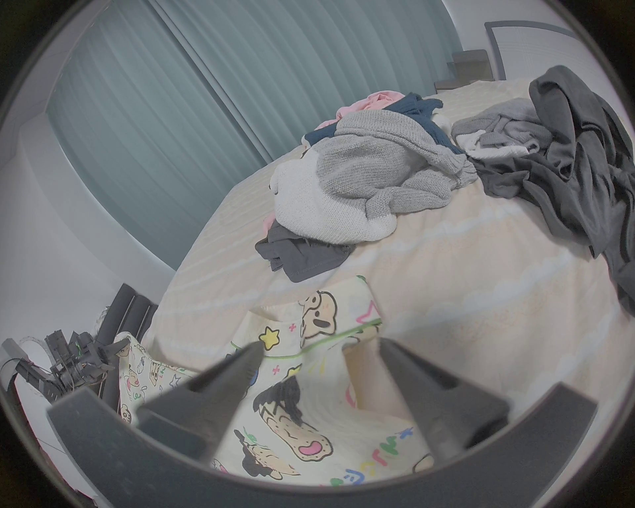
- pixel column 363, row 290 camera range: 5.5 inches
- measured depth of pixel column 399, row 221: 7.1 inches
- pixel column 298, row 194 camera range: 7.4 inches
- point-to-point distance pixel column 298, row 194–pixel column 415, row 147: 5.6 inches
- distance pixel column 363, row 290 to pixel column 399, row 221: 3.7 inches
